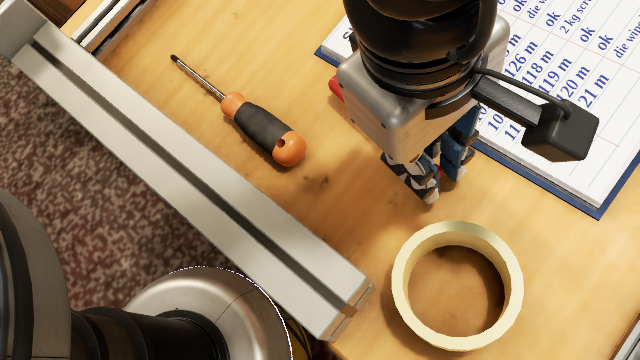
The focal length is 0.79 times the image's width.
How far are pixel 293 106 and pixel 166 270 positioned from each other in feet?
3.18

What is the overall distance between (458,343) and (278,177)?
220 millimetres

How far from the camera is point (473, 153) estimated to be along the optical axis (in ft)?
1.28

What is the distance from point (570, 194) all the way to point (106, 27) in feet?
1.63

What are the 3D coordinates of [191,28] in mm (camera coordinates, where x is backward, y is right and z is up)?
(-568, -144, 170)

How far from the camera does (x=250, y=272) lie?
0.39 meters

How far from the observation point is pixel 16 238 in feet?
1.20

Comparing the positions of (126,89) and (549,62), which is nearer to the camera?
(549,62)

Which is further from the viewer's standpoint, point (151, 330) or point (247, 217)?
point (151, 330)

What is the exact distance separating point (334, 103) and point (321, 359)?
83.4cm

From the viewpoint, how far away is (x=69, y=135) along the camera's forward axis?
157.2 centimetres

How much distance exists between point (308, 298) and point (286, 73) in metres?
0.24

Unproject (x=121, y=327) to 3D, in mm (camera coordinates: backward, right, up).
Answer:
(-635, -248, -184)

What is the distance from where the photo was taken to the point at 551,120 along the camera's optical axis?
0.24 meters

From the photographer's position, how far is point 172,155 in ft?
1.47

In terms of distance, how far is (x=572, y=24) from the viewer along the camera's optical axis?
44.9 cm

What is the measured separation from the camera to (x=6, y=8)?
0.50 meters

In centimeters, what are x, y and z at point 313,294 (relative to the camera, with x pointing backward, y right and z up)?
(-37.5, -0.5, -8.5)

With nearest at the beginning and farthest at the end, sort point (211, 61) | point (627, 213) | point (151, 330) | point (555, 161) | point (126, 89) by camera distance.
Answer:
point (555, 161), point (627, 213), point (126, 89), point (211, 61), point (151, 330)

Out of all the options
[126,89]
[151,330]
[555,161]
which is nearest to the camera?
[555,161]

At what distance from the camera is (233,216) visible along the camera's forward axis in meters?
0.42

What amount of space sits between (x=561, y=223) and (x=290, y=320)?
27.64 inches
